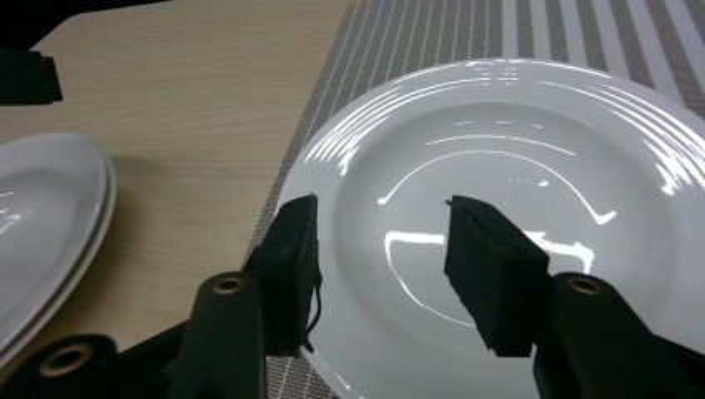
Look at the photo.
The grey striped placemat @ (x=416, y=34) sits 12.8 inches from the camera.
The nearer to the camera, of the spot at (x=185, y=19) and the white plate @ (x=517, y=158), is the white plate @ (x=517, y=158).
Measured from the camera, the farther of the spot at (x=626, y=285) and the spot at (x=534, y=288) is the spot at (x=626, y=285).
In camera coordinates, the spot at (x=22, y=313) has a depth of 7.6 inches.
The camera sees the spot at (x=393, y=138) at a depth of 9.0 inches.
